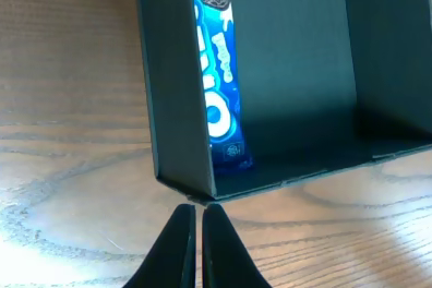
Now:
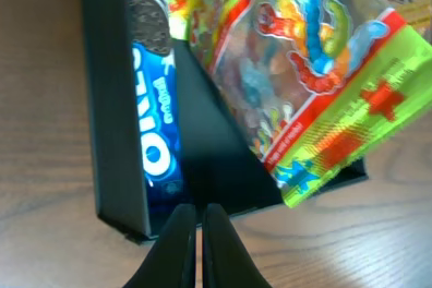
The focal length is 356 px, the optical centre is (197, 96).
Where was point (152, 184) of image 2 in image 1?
[212, 146]
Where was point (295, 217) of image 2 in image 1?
[359, 185]
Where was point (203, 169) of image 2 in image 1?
[262, 133]
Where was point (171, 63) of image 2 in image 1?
[230, 18]
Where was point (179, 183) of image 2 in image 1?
[240, 145]
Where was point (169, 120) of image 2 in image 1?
[229, 78]
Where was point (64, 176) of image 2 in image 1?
[123, 137]
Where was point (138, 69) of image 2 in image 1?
[196, 23]
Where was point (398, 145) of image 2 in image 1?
out of view
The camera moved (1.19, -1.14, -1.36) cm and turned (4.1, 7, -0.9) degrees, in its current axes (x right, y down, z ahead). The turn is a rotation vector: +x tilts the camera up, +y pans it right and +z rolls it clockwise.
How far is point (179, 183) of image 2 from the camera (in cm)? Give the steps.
Same point in image 1: (240, 145)
Lens distortion: small
With the camera's turn undone = (240, 145) rotated by (-4.1, -7, 0.9) degrees = (196, 171)
Parallax in x = 196 - 179 = 17 px
Pixels from centre = 196 - 197 = -1 px
Depth = (focal length * move right - pixels from centre * move ahead) / parallax = (356 * 1.19 - (-1) * (-1.36)) / 17 = (423.64 - 1.36) / 17 = 422.28 / 17 = 24.8 cm
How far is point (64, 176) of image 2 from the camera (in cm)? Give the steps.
Same point in image 1: (123, 137)
Lens distortion: small
With the camera's turn undone = (123, 137) rotated by (-4.1, -7, 0.9) degrees = (74, 163)
Parallax in y = 163 - 176 = -13 px
Pixels from centre = 163 - 96 = 67 px
Depth = (focal length * move down - pixels from centre * move ahead) / parallax = (356 * (-1.14) - 67 * (-1.36)) / (-13) = (-405.84 - (-91.12)) / (-13) = -314.72 / (-13) = 24.2 cm
